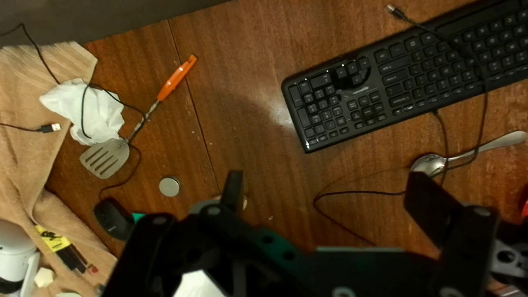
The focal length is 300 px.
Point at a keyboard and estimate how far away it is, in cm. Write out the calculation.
Location: (398, 78)
Opposite edges: (400, 32), (427, 111)
Apparent size = √((427 - 400)² + (111 - 32)²) = 83 px
Real size ≈ 13.8 cm
Depth = focal length × real size / apparent size = 300 × 13.8 / 83 = 49.9 cm
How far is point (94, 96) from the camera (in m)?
0.569
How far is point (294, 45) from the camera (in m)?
0.505
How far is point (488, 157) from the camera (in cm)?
53.3
